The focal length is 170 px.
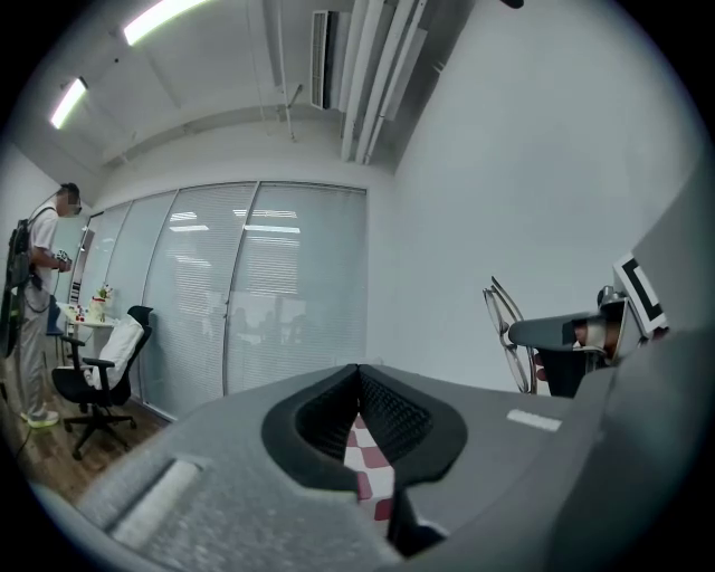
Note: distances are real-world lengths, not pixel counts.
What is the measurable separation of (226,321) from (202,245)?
735 mm

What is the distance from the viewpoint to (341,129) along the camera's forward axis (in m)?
1.641

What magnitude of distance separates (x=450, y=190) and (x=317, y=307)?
115.7 cm

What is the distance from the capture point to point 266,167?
1.411 metres

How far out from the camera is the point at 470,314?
0.620 metres

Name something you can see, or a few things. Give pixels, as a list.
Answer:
- glasses [507, 334]

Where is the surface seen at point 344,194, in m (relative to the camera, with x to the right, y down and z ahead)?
(-0.122, -0.866, 1.507)

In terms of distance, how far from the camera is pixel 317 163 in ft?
4.977

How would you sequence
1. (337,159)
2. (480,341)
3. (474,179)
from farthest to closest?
(337,159) → (474,179) → (480,341)

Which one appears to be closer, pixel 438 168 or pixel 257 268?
pixel 438 168

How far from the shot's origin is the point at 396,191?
156.2cm

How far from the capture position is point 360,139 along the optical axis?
134.6 cm

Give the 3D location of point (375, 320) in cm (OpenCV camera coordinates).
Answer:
(14.3, 27.2, 127.5)

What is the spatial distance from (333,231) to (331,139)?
4.326 ft

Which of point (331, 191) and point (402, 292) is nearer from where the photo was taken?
point (402, 292)

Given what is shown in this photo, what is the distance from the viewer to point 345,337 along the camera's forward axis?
1231mm

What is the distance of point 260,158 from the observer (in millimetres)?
1425

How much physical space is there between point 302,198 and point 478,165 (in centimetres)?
139.1
